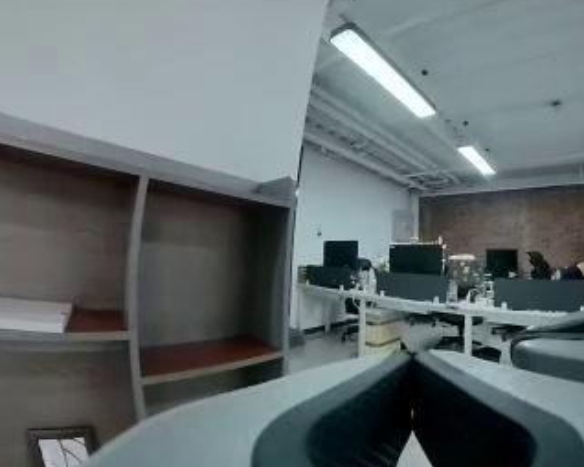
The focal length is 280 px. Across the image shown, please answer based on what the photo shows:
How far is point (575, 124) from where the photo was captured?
1991 millimetres

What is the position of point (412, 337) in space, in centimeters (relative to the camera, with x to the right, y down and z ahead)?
(158.7, 151.2, 354.4)

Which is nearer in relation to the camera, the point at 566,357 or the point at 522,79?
the point at 566,357

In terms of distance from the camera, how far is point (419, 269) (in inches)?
95.91

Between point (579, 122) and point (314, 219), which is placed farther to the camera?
point (314, 219)

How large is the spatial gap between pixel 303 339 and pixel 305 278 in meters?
0.814

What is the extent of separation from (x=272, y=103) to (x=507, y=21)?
6.602 feet

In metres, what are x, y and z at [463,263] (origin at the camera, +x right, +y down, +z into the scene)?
(1.542, 0.310, 2.208)

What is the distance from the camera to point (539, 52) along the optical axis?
135.9 cm

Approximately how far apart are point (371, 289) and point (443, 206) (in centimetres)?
284.0

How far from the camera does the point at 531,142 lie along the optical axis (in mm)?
2743

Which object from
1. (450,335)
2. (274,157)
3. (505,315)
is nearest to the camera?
(274,157)

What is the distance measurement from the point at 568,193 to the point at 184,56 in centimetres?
521.7

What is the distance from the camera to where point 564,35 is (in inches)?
42.80

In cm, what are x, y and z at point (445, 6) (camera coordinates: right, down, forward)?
(90.3, -160.0, 136.0)

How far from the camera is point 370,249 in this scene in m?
4.725

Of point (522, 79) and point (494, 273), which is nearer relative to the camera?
point (522, 79)

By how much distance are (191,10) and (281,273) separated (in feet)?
1.888

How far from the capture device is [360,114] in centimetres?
294.0

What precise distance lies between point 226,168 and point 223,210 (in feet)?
0.285

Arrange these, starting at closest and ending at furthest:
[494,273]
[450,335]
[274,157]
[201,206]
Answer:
[201,206]
[274,157]
[450,335]
[494,273]

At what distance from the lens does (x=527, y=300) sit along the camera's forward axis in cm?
154.3

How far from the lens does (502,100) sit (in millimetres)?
2131
